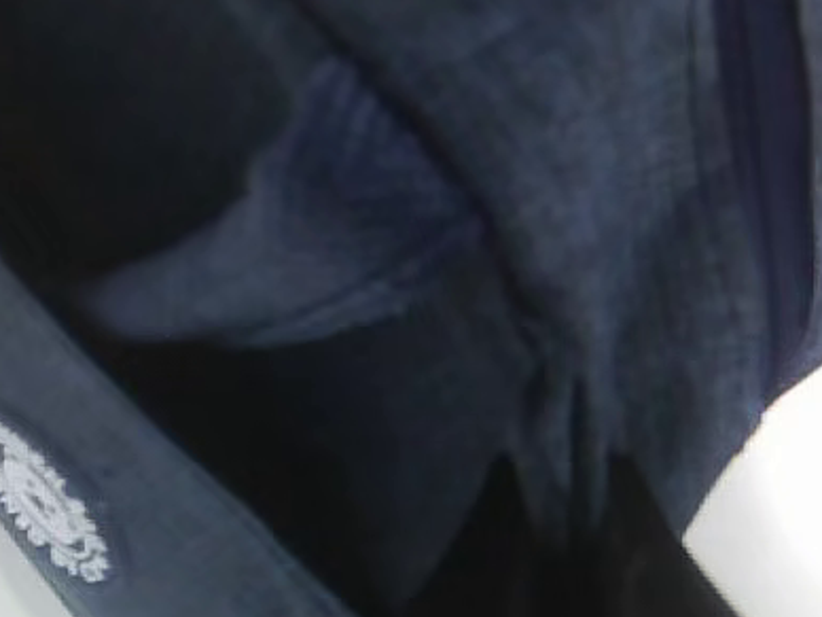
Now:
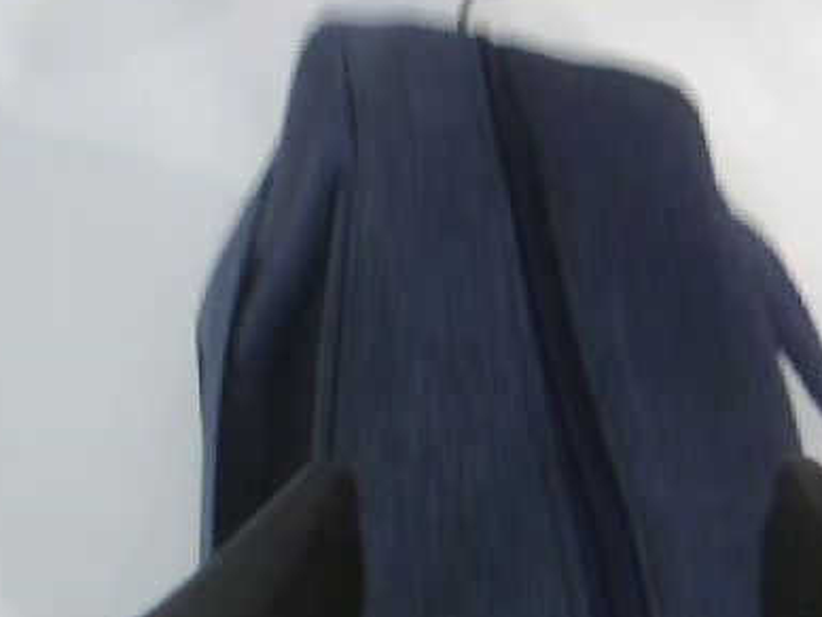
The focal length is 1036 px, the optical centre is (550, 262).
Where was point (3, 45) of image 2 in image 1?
out of view
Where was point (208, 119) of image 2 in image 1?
out of view
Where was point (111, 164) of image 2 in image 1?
out of view
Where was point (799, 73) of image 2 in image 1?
out of view
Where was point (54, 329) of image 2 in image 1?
out of view
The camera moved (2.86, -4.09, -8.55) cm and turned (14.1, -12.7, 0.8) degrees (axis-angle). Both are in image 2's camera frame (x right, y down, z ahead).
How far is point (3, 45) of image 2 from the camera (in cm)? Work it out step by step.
Match in image 1: out of view, so can't triangulate
Depth ≈ 33.2 cm
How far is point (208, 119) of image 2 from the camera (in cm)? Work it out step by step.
Match in image 1: out of view, so can't triangulate
Depth ≈ 34.2 cm
